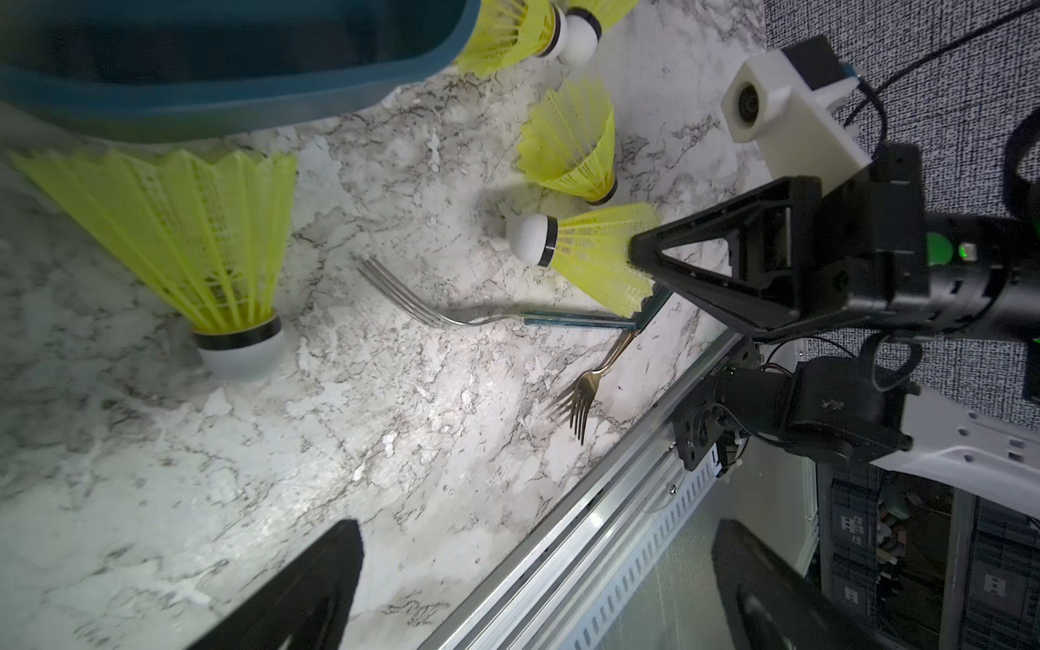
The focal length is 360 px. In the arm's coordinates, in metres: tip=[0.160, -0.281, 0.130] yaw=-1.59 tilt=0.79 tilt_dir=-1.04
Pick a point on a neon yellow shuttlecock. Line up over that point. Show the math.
Neon yellow shuttlecock: at (579, 245)
Where the gripper would land: (377, 422)
Error right in the image ≈ 0.091 m
Error up in the image ≈ 0.085 m
Image right, in the arm's axes = (cos(yaw), sin(yaw)) = (cos(-1.59), sin(-1.59)) = (-0.019, -1.000)
Image up, in the arm's axes = (-sin(yaw), cos(yaw)) = (1.000, -0.019)
Move = error right × image right + error up × image up = 0.091 × (-0.019, -1.000) + 0.085 × (1.000, -0.019) = (0.083, -0.093) m
New position = tip + move = (0.160, -0.281) + (0.083, -0.093) = (0.243, -0.374) m
Distance to move = √(0.083² + (-0.093)²) = 0.125 m
Lined up before moving (within 0.02 m)? 0.125 ≥ 0.02, so no
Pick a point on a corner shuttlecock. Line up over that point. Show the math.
Corner shuttlecock: at (583, 30)
Where the gripper would land: (377, 422)
Error right in the image ≈ 0.122 m
Error up in the image ≈ 0.211 m
Image right, in the arm's axes = (cos(yaw), sin(yaw)) = (cos(-1.59), sin(-1.59)) = (-0.019, -1.000)
Image up, in the arm's axes = (-sin(yaw), cos(yaw)) = (1.000, -0.019)
Move = error right × image right + error up × image up = 0.122 × (-0.019, -1.000) + 0.211 × (1.000, -0.019) = (0.209, -0.126) m
New position = tip + move = (0.160, -0.281) + (0.209, -0.126) = (0.369, -0.407) m
Distance to move = √(0.209² + (-0.126)²) = 0.244 m
Lined up before moving (within 0.02 m)? 0.244 ≥ 0.02, so no
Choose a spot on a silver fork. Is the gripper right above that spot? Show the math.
Silver fork: at (381, 278)
Where the gripper would land: (377, 422)
Error right in the image ≈ 0.004 m
Error up in the image ≈ 0.067 m
Image right, in the arm's axes = (cos(yaw), sin(yaw)) = (cos(-1.59), sin(-1.59)) = (-0.019, -1.000)
Image up, in the arm's axes = (-sin(yaw), cos(yaw)) = (1.000, -0.019)
Move = error right × image right + error up × image up = 0.004 × (-0.019, -1.000) + 0.067 × (1.000, -0.019) = (0.067, -0.005) m
New position = tip + move = (0.160, -0.281) + (0.067, -0.005) = (0.227, -0.286) m
Distance to move = √(0.067² + (-0.005)²) = 0.067 m
Lined up (within 0.02 m)? 0.067 ≥ 0.02, so no
